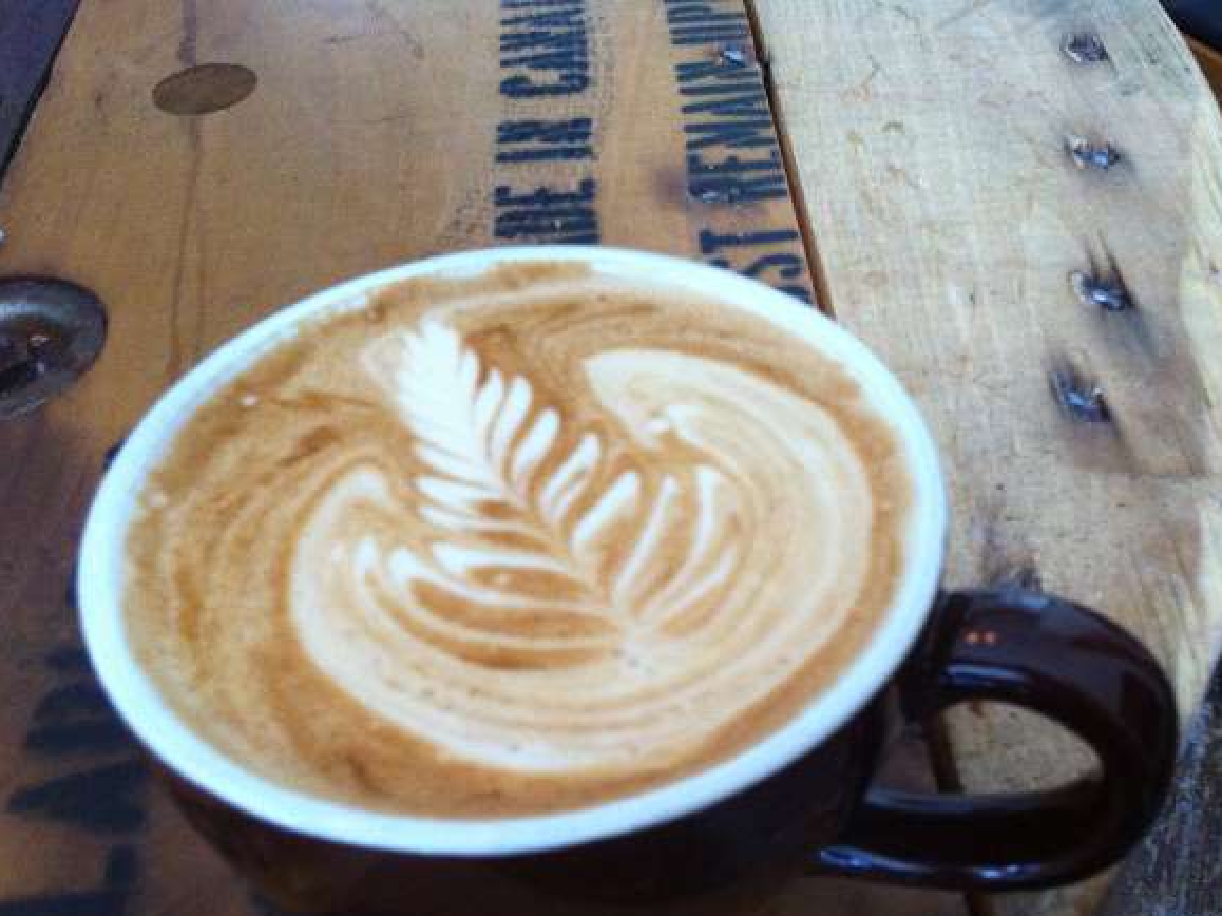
Operator: How far away does the coffee cup at (543, 695) sit from the point where this was shot?
a: 264 millimetres b: 453 millimetres
Robot: a
Operator: How far away does the brown ceramic mug at (712, 807) sit from the point where this was shot?
a: 361 millimetres b: 240 millimetres c: 542 millimetres
Robot: b
Operator: How far away does the milk foam at (516, 547) sit from the point where this was shot?
a: 465 millimetres b: 176 millimetres c: 286 millimetres
Robot: c
